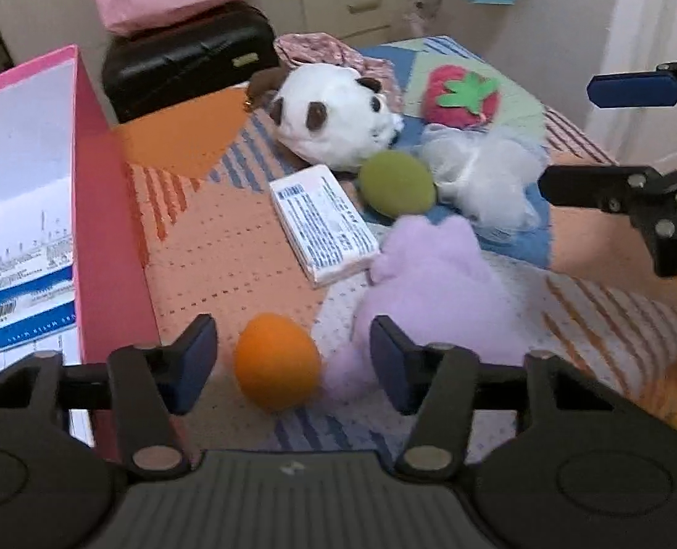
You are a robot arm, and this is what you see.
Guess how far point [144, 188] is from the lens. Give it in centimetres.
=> Maybe 32.1 cm.
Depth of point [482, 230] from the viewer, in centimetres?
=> About 28.0 cm.
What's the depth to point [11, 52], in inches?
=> I'd estimate 28.7 in.
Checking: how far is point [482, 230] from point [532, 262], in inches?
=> About 1.5 in apart.
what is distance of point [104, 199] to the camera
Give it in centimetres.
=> It's 22.2 cm away.
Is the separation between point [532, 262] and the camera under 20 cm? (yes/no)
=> No.
